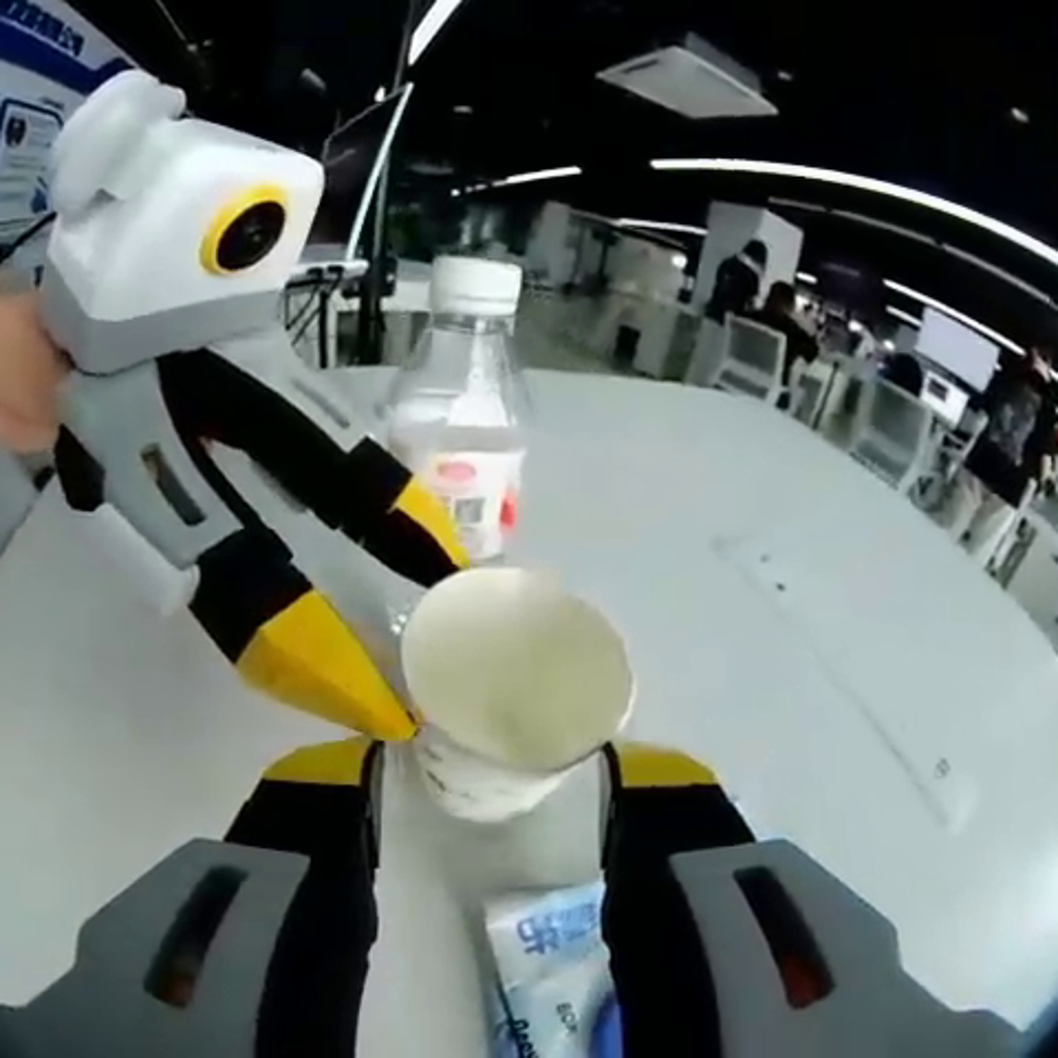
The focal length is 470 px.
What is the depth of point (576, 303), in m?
4.285
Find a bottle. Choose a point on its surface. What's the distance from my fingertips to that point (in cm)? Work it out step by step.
Where the fingertips would meet: pixel (521, 729), depth ≈ 12.8 cm
Bottle: pixel (457, 430), depth ≈ 16.0 cm
Forward = object depth - fingertip depth = 16.0 - 12.8 = 3.2 cm
Right of the fingertips ≈ -2.0 cm
Down from the fingertips ≈ -9.3 cm
Distance = √(forward² + right² + down²) = √(3.2² + (-2.0)² + (-9.3)²) = 10.0 cm
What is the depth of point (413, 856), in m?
0.143
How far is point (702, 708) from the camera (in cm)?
21.4
